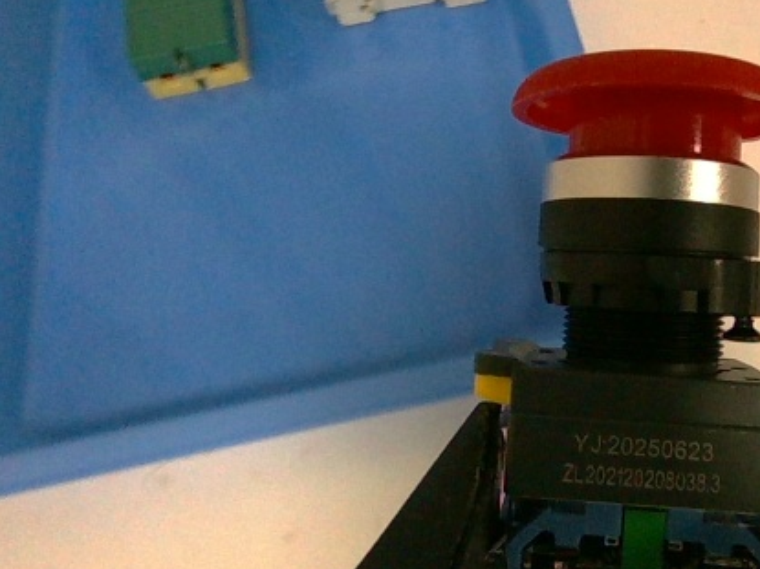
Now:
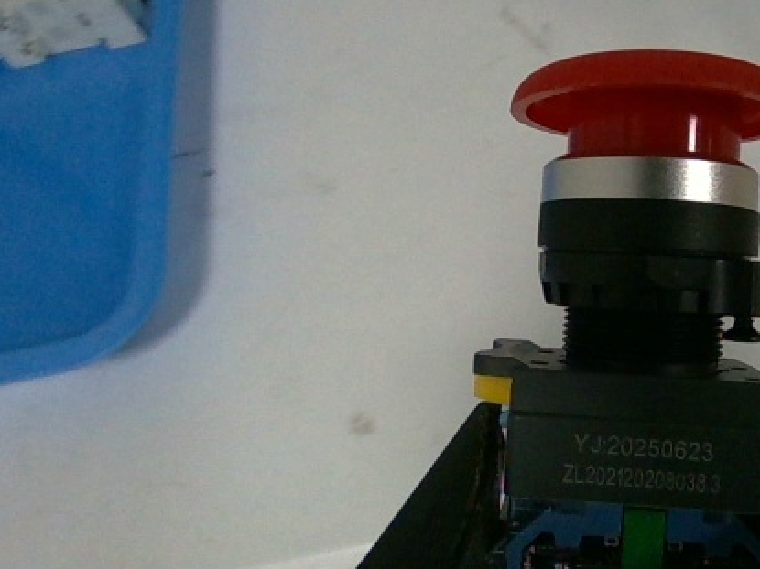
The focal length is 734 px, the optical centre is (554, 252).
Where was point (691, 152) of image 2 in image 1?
moved
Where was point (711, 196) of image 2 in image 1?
moved
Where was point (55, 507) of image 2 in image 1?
out of view
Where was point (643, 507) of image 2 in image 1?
moved
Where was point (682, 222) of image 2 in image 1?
moved
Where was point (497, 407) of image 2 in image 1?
on the gripper
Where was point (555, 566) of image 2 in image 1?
moved
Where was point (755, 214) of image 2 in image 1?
on the gripper
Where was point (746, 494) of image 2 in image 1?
on the gripper
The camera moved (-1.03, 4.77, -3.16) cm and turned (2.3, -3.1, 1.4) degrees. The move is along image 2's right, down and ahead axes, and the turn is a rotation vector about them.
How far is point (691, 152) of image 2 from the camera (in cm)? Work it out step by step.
In image 1: it moved, so can't triangulate
Depth by eye: about 8.3 cm
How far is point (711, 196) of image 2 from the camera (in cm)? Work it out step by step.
In image 1: it moved, so can't triangulate
Depth by eye: about 8.2 cm
